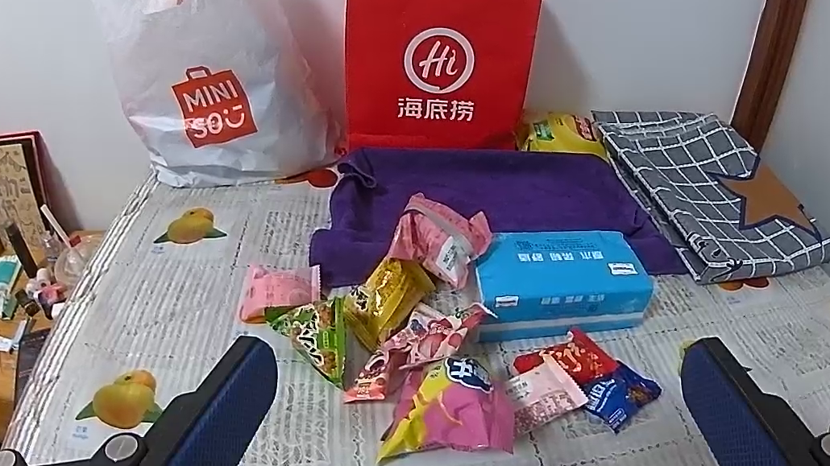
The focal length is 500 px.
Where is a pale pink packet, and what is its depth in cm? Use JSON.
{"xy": [433, 236], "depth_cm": 39.5}
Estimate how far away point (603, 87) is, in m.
0.764
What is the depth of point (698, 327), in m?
0.445
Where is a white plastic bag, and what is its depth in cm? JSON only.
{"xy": [209, 64], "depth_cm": 47.6}
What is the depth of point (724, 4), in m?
0.713
